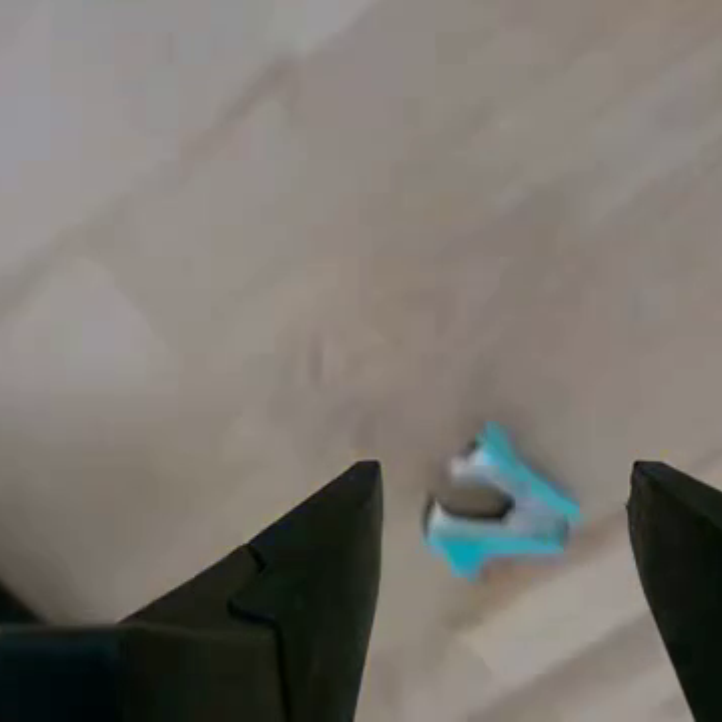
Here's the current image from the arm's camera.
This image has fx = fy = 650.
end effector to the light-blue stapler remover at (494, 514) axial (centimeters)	9.7
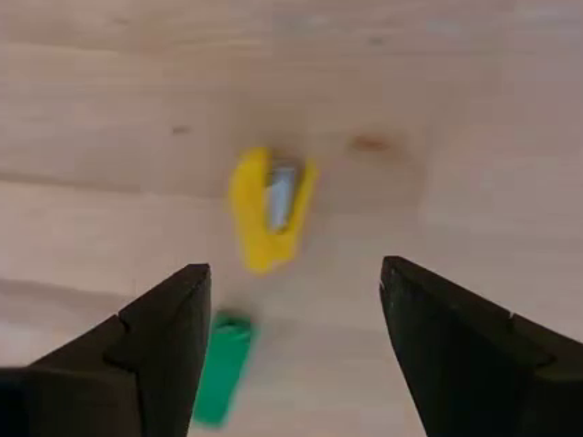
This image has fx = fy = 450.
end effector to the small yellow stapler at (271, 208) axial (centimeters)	3.5
